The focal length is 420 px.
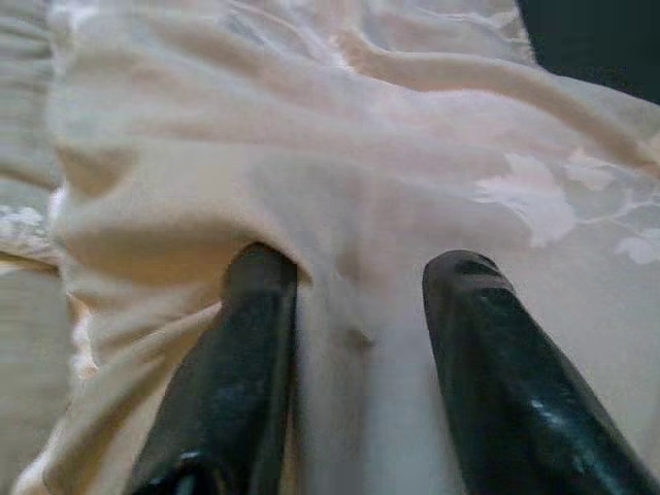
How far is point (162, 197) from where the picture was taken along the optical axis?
10.7 cm

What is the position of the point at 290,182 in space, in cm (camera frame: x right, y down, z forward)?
(-1.1, -1.8, 11.2)

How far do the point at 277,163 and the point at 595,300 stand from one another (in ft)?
0.369

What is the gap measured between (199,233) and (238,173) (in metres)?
0.017

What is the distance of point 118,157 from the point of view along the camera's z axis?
4.95 inches

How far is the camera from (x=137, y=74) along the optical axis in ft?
0.516

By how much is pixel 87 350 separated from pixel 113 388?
0.084 ft

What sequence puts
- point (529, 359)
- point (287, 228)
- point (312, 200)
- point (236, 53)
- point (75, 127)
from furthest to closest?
point (236, 53), point (75, 127), point (312, 200), point (287, 228), point (529, 359)

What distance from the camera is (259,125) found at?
151mm

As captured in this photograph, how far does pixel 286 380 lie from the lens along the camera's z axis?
0.067m

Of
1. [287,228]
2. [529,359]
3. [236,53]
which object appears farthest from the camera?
[236,53]

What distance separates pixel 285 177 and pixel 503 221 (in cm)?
8.8

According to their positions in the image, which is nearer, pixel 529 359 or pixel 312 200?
pixel 529 359

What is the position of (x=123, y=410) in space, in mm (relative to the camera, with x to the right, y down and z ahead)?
(-53, 41, 105)

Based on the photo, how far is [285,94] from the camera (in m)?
0.175

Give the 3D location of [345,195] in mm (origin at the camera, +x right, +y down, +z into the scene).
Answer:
(4, -17, 132)

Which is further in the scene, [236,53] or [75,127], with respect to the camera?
[236,53]

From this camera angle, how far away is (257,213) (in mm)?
91

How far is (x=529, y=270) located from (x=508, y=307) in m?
0.081

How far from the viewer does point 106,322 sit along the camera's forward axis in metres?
0.122

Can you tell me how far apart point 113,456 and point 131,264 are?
1.94 inches

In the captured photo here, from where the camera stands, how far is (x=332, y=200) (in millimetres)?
125

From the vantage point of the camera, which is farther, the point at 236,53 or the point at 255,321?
the point at 236,53
